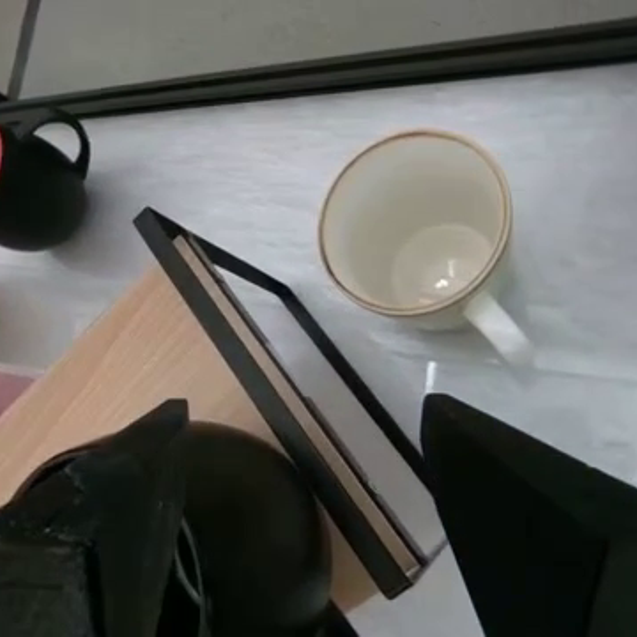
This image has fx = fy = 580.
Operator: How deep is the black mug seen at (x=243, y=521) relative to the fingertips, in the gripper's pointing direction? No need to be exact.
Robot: 4cm
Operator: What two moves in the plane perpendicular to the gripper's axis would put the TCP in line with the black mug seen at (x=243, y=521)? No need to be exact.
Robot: 1cm to the left, 6cm down
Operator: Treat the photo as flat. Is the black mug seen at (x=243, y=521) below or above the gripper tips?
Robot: below
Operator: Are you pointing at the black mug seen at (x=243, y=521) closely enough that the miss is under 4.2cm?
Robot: no
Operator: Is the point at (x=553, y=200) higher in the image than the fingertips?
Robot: yes
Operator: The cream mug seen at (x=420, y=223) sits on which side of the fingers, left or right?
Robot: right
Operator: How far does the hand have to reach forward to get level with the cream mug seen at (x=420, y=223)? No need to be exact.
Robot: 27cm
